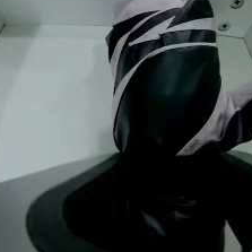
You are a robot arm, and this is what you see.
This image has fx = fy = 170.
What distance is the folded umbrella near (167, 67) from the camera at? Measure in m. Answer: 0.088 m
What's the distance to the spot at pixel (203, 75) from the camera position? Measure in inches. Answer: 3.4 in
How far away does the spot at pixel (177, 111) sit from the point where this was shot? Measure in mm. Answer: 91 mm
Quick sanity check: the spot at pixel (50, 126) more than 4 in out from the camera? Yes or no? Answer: yes
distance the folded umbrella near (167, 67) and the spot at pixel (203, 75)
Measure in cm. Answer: 2.2 cm
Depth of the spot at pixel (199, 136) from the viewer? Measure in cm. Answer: 9.4 cm
